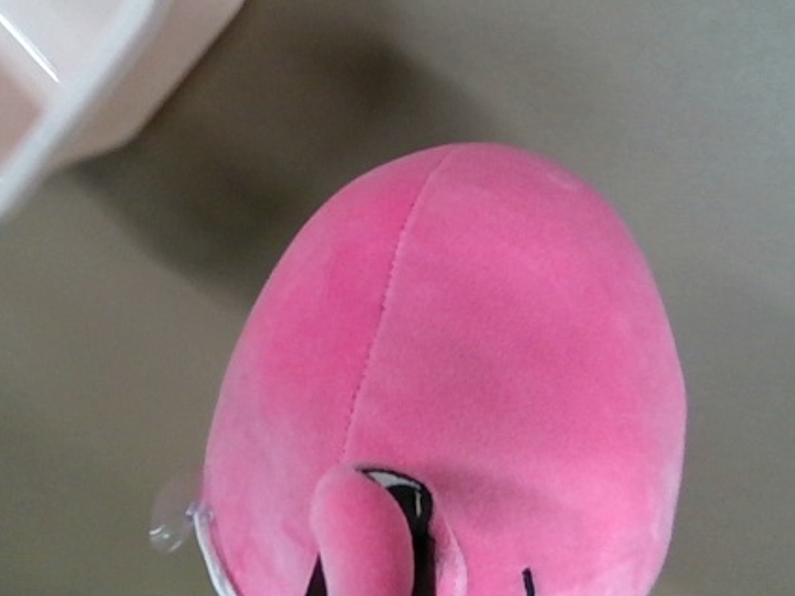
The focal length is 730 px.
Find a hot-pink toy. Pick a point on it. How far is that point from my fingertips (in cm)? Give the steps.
Where the fingertips would meet: pixel (378, 574), depth ≈ 16.4 cm
Hot-pink toy: pixel (456, 334), depth ≈ 18.9 cm
Forward = object depth − fingertip depth = 18.9 − 16.4 = 2.5 cm
Right of the fingertips ≈ 1.9 cm
Down from the fingertips ≈ -5.4 cm
Total distance = √(forward² + right² + down²) = √(2.5² + 1.9² + (-5.4)²) = 6.2 cm
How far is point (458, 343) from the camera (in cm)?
18.8
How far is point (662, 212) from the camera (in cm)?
42.5
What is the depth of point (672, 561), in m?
0.503
